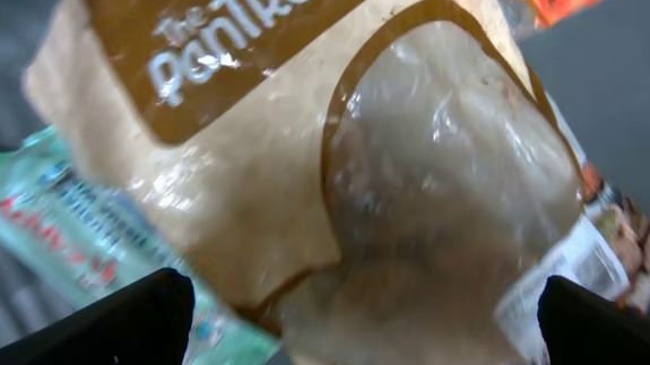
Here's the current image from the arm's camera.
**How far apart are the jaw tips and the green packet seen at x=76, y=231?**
102 mm.

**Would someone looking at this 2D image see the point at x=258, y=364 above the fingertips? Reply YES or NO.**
NO.

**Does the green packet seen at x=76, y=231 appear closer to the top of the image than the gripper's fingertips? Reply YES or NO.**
YES.

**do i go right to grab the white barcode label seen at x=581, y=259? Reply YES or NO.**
YES.

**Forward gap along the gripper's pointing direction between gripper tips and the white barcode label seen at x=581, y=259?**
28 mm.

